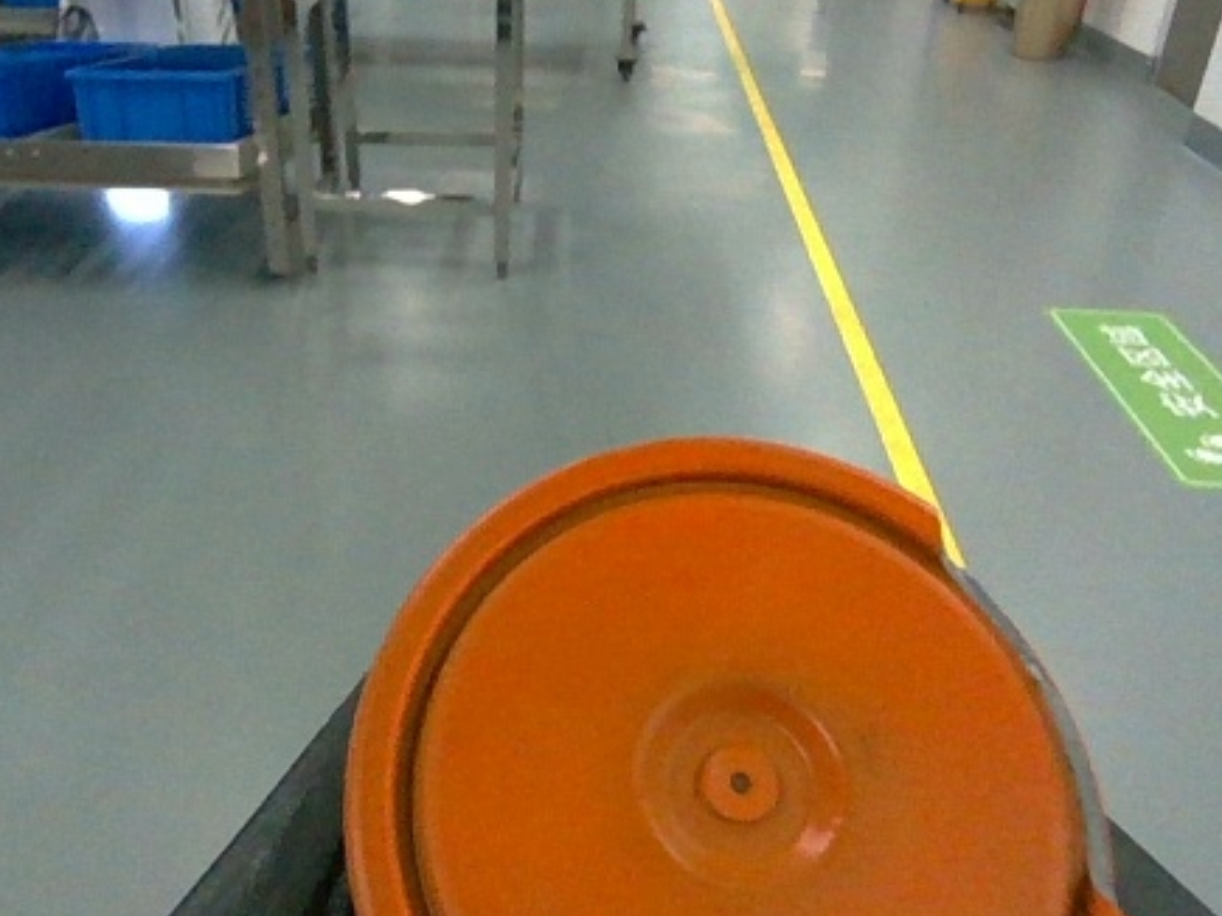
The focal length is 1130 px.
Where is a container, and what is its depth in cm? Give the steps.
Position in the image: (723, 790)
Endpoints: (349, 764), (1085, 764)
Apparent size = 1085 - 349 = 736 px
True size ~ 4.6 cm
Distance = focal length * true size / apparent size = 1130 * 4.6 / 736 = 7.1 cm
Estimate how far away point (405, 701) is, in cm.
7.0
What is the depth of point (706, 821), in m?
0.067
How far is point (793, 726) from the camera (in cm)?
6.8
